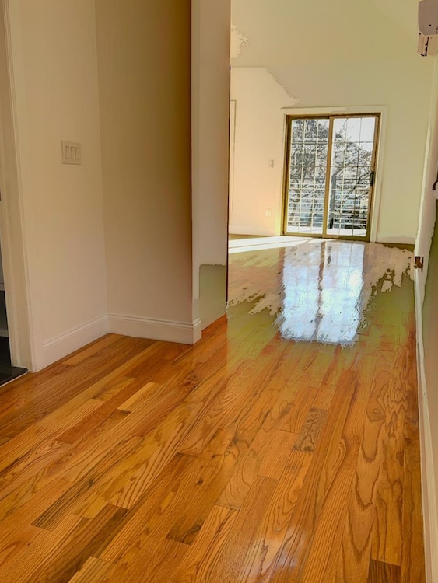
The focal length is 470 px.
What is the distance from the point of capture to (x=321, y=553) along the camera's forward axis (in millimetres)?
1230

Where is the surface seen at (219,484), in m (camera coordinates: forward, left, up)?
(1.50, 0.00, -0.62)

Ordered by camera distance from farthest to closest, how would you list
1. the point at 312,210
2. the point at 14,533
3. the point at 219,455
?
1. the point at 312,210
2. the point at 219,455
3. the point at 14,533

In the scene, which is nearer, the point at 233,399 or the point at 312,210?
the point at 233,399

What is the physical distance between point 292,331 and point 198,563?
1.89 metres

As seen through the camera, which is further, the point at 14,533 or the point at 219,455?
the point at 219,455

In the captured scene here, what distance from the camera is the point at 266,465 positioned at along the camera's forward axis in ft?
5.25

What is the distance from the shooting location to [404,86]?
6.63m

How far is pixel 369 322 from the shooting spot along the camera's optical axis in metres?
3.14

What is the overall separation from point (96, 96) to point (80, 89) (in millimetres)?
142

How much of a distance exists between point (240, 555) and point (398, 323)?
2.25 m

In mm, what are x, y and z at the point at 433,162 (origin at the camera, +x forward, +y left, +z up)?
(3264, -1517, 915)

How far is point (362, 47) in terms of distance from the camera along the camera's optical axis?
21.9ft

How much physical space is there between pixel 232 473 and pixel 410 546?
56cm

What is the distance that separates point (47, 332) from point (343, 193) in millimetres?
5981

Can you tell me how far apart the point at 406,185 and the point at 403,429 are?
585 centimetres

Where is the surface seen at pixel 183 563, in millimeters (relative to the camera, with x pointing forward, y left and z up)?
(1189, 90, -687)

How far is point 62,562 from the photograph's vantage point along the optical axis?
119 centimetres

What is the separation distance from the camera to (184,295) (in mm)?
2676

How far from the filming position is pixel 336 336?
2.88 m

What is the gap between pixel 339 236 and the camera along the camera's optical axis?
7.47 m

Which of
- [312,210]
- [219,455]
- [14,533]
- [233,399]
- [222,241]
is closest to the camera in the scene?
[14,533]
